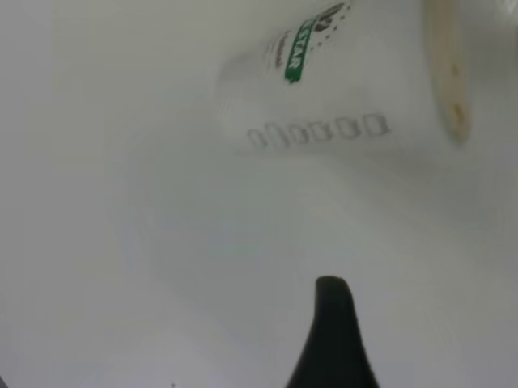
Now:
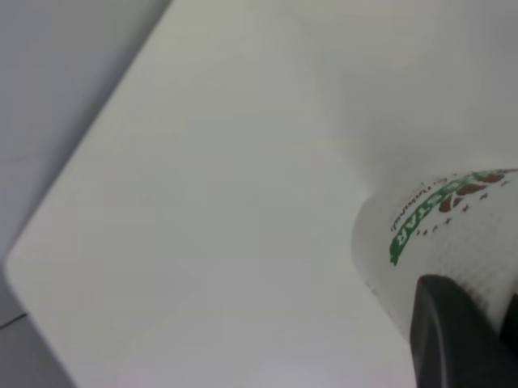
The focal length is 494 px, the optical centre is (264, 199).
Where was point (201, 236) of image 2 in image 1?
[46, 125]
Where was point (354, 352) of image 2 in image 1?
[179, 239]
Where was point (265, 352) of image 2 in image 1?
[101, 242]
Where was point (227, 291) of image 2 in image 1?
[69, 182]
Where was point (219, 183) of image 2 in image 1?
[65, 70]
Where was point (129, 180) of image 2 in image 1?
out of view
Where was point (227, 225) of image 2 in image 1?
[70, 115]
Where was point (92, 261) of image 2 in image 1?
out of view
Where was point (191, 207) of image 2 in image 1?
[37, 94]
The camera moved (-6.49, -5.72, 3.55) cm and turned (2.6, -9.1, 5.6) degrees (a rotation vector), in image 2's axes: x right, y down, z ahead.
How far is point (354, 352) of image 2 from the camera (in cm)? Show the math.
Match in image 1: (179, 239)
Lens distortion: small
Corrected for the turn = (179, 239) rotated by (-2.6, 9.1, -5.6) degrees = (263, 265)
Shift in x = 263 - 354 = -91 px
Pixels from centre = 263 - 264 = -1 px
Depth = (focal length × move right - pixels from centre × move ahead) / shift = (494 × (-6.49) - (-1) × 3.55) / (-91) = (-3206.06 - (-3.55)) / (-91) = -3202.51 / (-91) = 35.2 cm
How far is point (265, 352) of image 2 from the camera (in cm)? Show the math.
Match in image 1: (101, 242)
Lens distortion: small
Corrected for the turn = (101, 242) rotated by (-2.6, 9.1, -5.6) degrees = (189, 274)
Shift in y = 274 - 352 = -78 px
Pixels from centre = 274 - 199 = 75 px
Depth = (focal length × move down - pixels from centre × move ahead) / shift = (494 × (-5.72) - 75 × 3.55) / (-78) = (-2825.68 - 266.25) / (-78) = -3091.93 / (-78) = 39.6 cm
